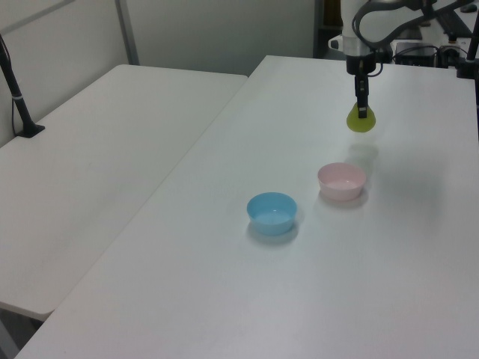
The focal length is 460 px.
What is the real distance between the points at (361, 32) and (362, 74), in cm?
17.6
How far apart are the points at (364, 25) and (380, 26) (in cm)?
3.4
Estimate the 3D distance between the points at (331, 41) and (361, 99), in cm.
17.3
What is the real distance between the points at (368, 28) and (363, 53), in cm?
14.6
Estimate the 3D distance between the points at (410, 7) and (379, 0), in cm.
8.3
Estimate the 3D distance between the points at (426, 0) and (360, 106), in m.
0.34
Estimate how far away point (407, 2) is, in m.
0.93
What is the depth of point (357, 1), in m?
1.06
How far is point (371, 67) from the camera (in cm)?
116.0
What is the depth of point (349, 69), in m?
1.18
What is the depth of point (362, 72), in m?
1.16
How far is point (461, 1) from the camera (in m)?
0.89
